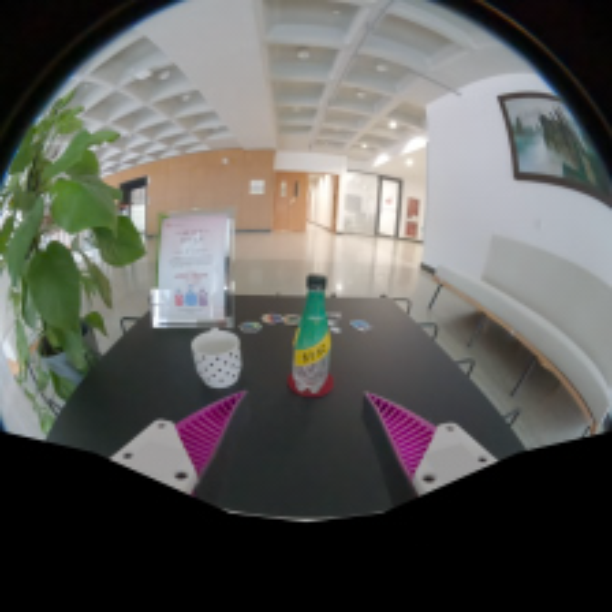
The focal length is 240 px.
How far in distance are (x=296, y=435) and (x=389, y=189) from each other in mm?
6903

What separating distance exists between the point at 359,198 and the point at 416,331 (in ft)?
20.595

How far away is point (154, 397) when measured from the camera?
0.348m

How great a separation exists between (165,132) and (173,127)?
0.253 meters

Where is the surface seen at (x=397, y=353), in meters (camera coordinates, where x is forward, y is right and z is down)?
(0.556, 0.226, 0.120)

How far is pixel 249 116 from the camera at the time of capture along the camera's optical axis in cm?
352.2

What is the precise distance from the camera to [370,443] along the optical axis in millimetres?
309

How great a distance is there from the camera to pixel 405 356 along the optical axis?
1.779ft

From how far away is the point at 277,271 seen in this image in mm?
3116

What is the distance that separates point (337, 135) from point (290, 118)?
1494mm

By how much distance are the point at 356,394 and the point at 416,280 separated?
288.6cm

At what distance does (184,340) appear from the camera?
55.1cm

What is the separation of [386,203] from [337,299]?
20.346 ft

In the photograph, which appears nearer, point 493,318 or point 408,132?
point 493,318

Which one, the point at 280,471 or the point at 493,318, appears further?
the point at 493,318

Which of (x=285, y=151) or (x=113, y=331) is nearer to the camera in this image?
(x=113, y=331)

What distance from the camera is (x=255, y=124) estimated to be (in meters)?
3.977

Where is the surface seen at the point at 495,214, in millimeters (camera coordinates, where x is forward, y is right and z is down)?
(1748, 1987, -952)

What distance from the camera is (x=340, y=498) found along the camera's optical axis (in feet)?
0.723

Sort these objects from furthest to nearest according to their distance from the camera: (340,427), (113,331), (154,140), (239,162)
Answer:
(239,162) → (154,140) → (113,331) → (340,427)

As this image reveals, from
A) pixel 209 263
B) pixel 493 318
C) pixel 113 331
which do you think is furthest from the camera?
pixel 113 331

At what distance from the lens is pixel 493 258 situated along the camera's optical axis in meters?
1.717

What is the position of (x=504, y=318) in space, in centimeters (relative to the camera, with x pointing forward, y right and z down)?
(102.6, 115.3, 7.6)
